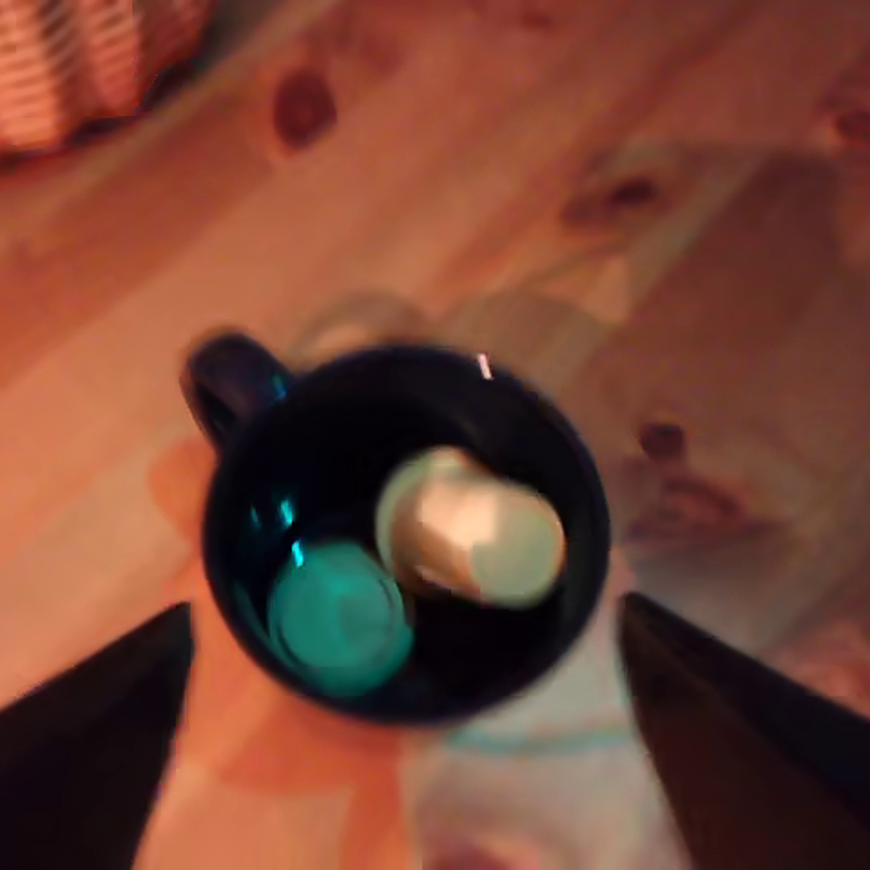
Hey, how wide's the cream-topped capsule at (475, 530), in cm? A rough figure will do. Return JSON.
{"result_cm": 3}
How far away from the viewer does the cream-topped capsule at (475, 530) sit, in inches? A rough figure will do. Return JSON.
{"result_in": 7}
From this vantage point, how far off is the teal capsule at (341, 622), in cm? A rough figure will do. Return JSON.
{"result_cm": 20}
